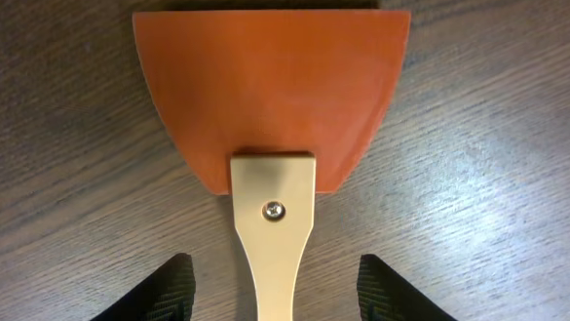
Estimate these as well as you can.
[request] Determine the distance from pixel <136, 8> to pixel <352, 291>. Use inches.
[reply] roughly 6.5 inches
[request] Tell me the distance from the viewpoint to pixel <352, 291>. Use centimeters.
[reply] roughly 16.7 centimeters
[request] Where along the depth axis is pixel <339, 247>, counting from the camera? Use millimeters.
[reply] roughly 158 millimeters
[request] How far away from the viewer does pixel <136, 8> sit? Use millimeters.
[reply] roughly 119 millimeters
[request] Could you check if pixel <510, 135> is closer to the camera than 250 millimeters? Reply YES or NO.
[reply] YES
